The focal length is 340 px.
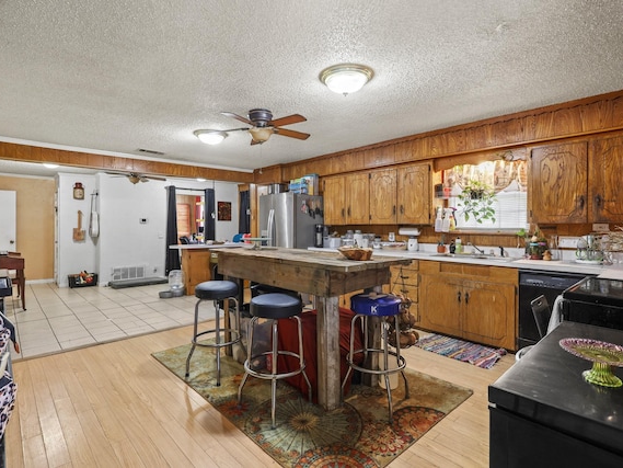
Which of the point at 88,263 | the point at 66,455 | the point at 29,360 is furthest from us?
the point at 88,263

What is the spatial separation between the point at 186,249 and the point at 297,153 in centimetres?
277

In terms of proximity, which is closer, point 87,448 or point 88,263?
point 87,448

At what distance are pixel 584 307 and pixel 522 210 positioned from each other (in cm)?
266

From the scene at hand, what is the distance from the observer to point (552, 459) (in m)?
0.74

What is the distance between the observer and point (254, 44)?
7.22ft

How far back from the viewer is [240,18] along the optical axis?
193 centimetres

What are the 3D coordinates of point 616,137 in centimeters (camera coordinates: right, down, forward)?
(278, -88, 311)

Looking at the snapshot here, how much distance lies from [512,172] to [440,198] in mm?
879

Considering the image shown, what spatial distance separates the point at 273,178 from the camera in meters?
6.59

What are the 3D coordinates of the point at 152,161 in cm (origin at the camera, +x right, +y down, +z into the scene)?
(-273, -124, 572)

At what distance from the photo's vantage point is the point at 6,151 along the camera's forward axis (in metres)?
4.33

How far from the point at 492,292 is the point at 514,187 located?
4.50ft

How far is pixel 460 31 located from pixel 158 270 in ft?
25.7

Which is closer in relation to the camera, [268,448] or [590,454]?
[590,454]

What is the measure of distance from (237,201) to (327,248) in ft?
14.5

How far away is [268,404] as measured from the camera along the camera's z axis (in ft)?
7.85

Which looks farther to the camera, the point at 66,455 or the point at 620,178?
the point at 620,178

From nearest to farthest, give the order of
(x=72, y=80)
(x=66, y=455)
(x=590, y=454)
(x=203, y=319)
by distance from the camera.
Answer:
(x=590, y=454)
(x=66, y=455)
(x=72, y=80)
(x=203, y=319)

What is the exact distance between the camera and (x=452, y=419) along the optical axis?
222 centimetres

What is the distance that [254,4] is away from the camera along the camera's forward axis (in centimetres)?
182

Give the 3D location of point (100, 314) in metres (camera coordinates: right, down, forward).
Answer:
(-3.11, 1.17, 4.88)

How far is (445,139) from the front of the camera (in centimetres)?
418
